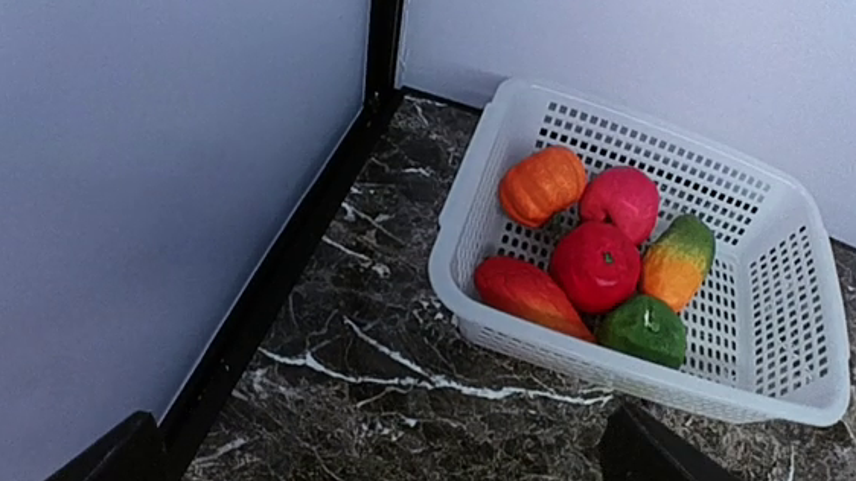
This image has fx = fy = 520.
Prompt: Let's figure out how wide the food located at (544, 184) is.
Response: roughly 5.2 centimetres

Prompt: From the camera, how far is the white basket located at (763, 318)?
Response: It's 37.7 centimetres away.

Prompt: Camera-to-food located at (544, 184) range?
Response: I'd say 41.6 centimetres.

